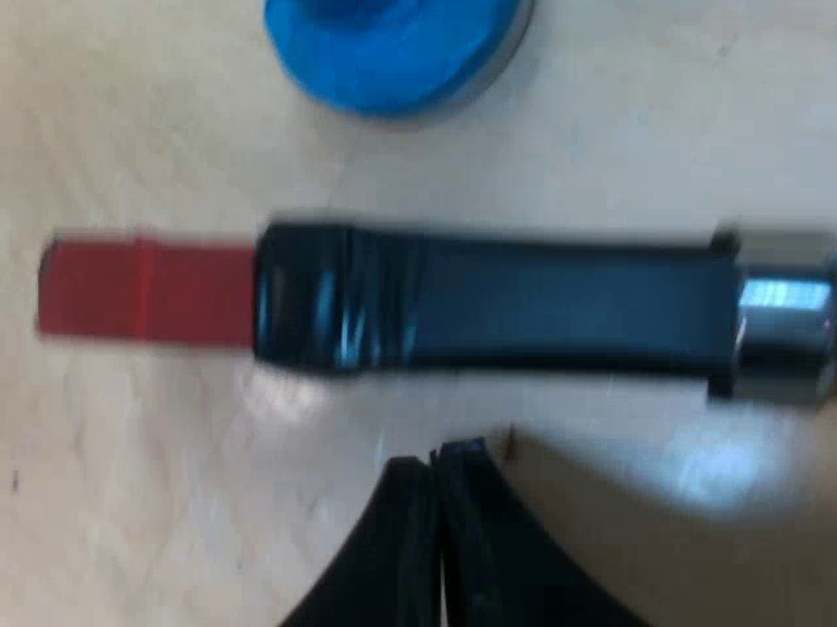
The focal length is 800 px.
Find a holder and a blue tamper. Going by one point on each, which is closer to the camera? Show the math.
Holder: at (523, 320), depth ≈ 10.7 cm
Blue tamper: at (391, 46), depth ≈ 13.5 cm
Comparison: 10.7 < 13.5
Closer: holder
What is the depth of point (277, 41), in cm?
14.7
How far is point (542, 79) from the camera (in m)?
0.136
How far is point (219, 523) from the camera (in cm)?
15.2
